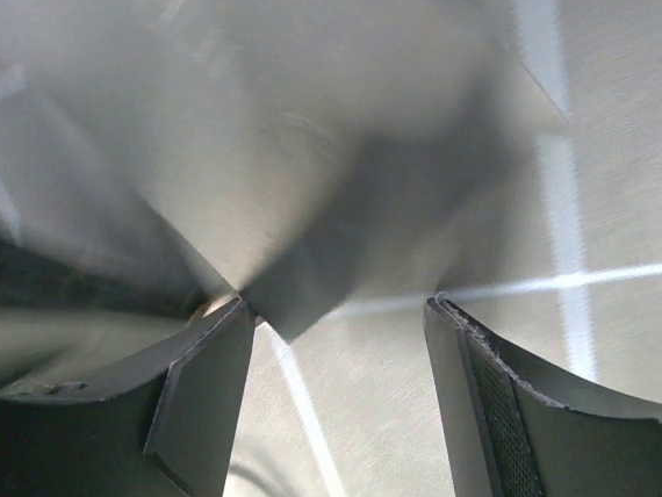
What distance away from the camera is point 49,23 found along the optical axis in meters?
0.16

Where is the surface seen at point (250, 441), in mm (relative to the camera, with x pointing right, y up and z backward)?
(-36, -87, -204)

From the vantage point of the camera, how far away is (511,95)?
120 mm

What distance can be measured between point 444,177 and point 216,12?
0.274 ft

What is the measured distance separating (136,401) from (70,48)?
0.14 metres

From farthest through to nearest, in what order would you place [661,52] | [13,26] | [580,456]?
[13,26]
[661,52]
[580,456]

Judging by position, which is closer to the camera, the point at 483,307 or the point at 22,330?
the point at 22,330

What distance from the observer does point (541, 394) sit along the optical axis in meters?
0.07

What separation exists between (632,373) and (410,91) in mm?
111

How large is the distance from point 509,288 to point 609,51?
0.07 m

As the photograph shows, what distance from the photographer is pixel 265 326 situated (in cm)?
17.6

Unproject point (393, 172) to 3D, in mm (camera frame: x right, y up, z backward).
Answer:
(19, 23, -138)

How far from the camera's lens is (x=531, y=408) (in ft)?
0.22

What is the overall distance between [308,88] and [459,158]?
0.162 ft

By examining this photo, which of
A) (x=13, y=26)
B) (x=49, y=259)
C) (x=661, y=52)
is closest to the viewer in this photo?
(x=661, y=52)

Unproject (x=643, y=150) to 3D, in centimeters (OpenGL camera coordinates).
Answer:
(8.2, 2.6, -11.5)

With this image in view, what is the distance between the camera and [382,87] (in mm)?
130

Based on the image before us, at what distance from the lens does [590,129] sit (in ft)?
0.39

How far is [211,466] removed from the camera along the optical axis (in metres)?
0.11

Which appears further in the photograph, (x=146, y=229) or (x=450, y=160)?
(x=146, y=229)

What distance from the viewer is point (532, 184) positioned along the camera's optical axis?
0.13 m

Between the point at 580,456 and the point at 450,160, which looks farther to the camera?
the point at 450,160

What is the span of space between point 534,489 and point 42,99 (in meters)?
0.19
